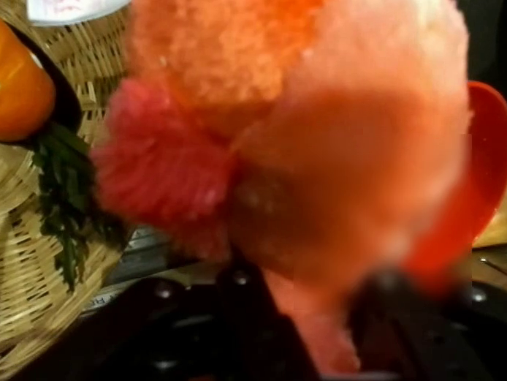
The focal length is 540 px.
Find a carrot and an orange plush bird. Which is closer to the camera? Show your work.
Carrot: pixel (1, 87), depth ≈ 21.5 cm
Orange plush bird: pixel (283, 149), depth ≈ 12.4 cm
Depths: 12.4 < 21.5
Closer: orange plush bird
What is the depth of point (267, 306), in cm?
11.4
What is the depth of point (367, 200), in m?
0.124
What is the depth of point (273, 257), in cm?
13.4
